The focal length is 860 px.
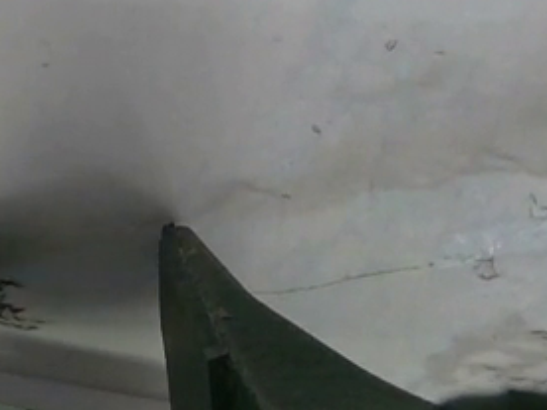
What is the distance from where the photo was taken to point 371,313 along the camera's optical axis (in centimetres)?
16.4

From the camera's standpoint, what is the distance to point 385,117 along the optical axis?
0.15m

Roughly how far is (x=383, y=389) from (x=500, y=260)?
0.280 feet

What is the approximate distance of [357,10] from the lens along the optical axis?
13.9 cm

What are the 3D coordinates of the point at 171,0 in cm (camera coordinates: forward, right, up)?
(13.3, -1.6, 3.2)

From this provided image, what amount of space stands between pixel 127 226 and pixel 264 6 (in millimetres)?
44

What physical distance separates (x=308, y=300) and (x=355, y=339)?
0.041ft

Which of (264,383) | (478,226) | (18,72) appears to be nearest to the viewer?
(264,383)

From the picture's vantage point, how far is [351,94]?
0.14 m

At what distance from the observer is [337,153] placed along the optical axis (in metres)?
0.15

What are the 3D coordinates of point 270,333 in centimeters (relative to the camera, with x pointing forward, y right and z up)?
(9.7, -0.1, -1.4)

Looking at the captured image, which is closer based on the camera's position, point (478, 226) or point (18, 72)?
point (18, 72)

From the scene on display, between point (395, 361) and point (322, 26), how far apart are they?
0.217 ft

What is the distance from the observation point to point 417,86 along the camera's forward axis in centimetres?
14.6

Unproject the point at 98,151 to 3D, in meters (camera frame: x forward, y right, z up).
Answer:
(0.142, -0.030, 0.009)

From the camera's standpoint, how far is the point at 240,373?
0.08 metres

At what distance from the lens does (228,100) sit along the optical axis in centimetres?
14.2

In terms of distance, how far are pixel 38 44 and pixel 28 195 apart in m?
0.03

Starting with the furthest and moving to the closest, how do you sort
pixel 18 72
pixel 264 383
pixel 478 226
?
pixel 478 226 → pixel 18 72 → pixel 264 383

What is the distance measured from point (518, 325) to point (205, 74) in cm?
7.5

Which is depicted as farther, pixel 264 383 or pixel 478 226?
pixel 478 226

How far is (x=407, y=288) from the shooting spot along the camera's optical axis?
16.3cm
